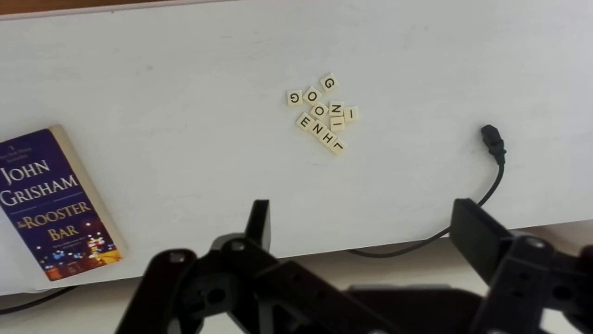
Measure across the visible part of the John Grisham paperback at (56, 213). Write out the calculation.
Actual size ≈ 19.1 cm
Endpoints: (15, 137), (87, 271)
Size in the image = sqrt((87 - 15)^2 + (271 - 137)^2) = 152 px
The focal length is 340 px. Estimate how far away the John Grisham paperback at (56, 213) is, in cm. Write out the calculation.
Distance from the camera = focal length * actual size / size in the image = 340 * 19.1 / 152 = 42.7 cm
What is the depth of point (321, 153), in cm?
46.5
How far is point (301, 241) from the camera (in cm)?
50.6
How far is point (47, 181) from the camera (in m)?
0.420
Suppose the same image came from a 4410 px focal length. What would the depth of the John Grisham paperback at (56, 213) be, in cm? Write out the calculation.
Distance from the camera = focal length * actual size / size in the image = 4410 * 19.1 / 152 = 554.2 cm
